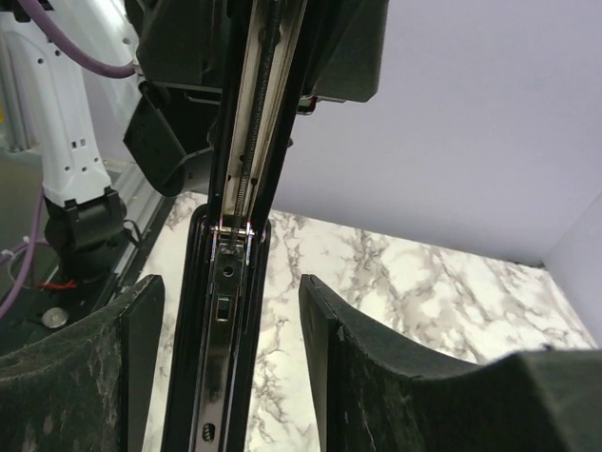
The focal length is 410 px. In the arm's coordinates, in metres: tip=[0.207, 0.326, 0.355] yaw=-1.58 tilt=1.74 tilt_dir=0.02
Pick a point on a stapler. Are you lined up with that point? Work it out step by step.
Stapler: pixel (218, 382)
Where the gripper would land if it went straight down: (233, 283)
Offset right in the image ≈ -0.001 m
Offset up in the image ≈ -0.025 m
Image right, in the arm's axes = (cos(yaw), sin(yaw)) = (cos(-1.58), sin(-1.58)) = (-0.009, -1.000)
Image up, in the arm's axes = (-sin(yaw), cos(yaw)) = (1.000, -0.009)
Move = offset right × image right + offset up × image up = -0.001 × (-0.009, -1.000) + (-0.025) × (1.000, -0.009) = (-0.025, 0.001) m
New position = tip + move = (0.207, 0.326) + (-0.025, 0.001) = (0.182, 0.327) m
Distance to move = √((-0.025)² + 0.001²) = 0.025 m
Lined up (within 0.02 m)? 0.025 ≥ 0.02, so no
